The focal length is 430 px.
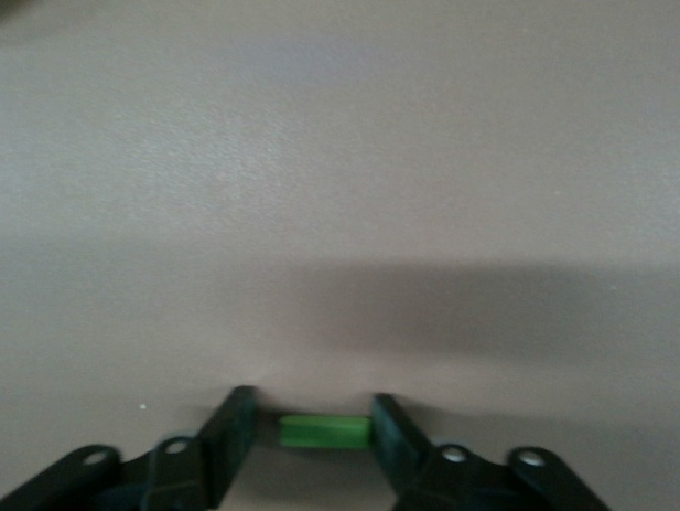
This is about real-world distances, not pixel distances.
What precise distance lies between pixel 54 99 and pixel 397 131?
0.409 feet

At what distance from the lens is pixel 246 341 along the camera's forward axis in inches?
6.00

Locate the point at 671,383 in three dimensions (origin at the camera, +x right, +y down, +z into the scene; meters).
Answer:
(0.111, 0.043, 0.140)

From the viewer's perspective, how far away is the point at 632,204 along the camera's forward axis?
0.139m

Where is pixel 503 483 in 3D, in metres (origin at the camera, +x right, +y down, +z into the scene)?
(0.038, 0.054, 0.099)

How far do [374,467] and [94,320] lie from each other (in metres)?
0.115

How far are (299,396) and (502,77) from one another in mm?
129

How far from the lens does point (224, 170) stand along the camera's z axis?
15.0 centimetres

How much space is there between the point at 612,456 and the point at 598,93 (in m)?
0.122

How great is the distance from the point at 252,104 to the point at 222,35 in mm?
26

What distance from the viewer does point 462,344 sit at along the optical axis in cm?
14.6

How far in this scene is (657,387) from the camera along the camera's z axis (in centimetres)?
14.1

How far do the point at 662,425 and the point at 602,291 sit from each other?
5.0 centimetres

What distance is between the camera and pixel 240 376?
0.153m

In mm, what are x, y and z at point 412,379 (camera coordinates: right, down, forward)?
(25, 43, 148)

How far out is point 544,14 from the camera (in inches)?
5.44

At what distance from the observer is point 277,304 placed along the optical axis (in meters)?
0.151

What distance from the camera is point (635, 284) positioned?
140 millimetres
